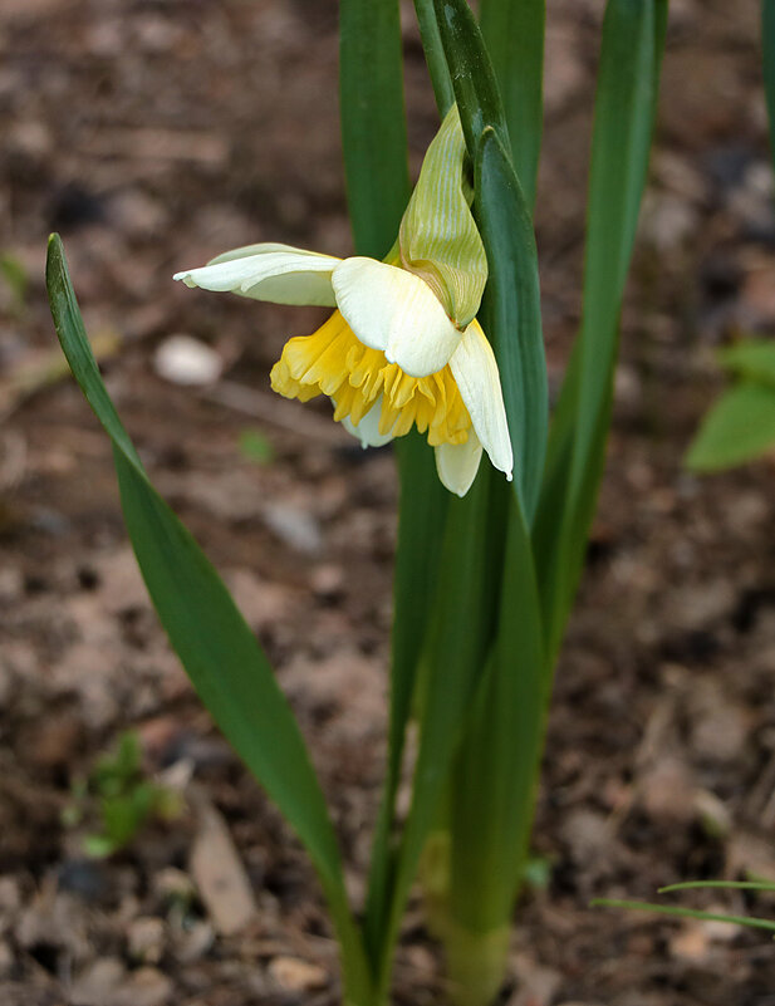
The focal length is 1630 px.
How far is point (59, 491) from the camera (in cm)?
54.0
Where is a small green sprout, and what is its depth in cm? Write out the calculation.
Position in the image: (119, 799)
Opposite edges: (84, 850), (141, 746)
Size in the image = √((141 − 84)² + (850 − 746)²) = 119 px
Physical size ≈ 3.2 cm
Distance from the camera = focal length × physical size ÷ size in the image = 1630 × 3.2 ÷ 119 = 43.8 cm
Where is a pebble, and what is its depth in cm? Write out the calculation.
Position in the image: (187, 362)
Opposite edges: (153, 354), (222, 369)
Size in the image = √((222 − 153)² + (369 − 354)²) = 71 px
Physical size ≈ 2.6 cm
Distance from the camera = focal length × physical size ÷ size in the image = 1630 × 2.6 ÷ 71 = 59.7 cm
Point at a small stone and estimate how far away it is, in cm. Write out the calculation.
Position in the image: (220, 872)
Opposite edges: (200, 796), (236, 932)
Size in the image = √((236 − 200)² + (932 − 796)²) = 141 px
Physical size ≈ 3.7 cm
Distance from the camera = focal length × physical size ÷ size in the image = 1630 × 3.7 ÷ 141 = 42.8 cm
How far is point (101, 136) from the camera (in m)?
0.704
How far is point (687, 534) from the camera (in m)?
0.546
